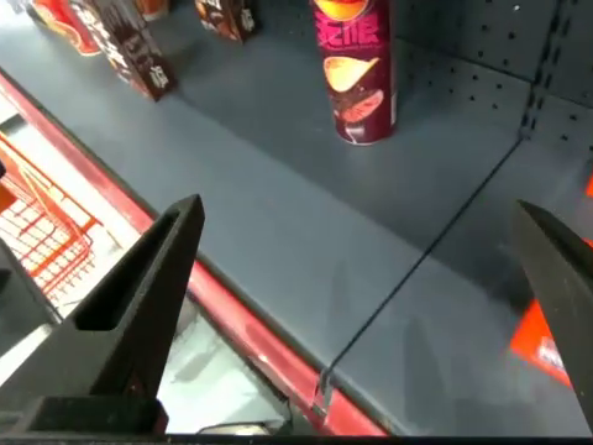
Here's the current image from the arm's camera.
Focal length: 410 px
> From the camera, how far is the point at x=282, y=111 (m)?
0.451 m
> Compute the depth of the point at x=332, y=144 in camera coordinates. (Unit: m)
0.409 m
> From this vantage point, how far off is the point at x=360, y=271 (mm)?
327 mm
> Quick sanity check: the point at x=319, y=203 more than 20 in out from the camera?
no
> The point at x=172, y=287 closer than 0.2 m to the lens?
yes
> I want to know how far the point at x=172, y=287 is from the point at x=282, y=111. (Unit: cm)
37.5 cm
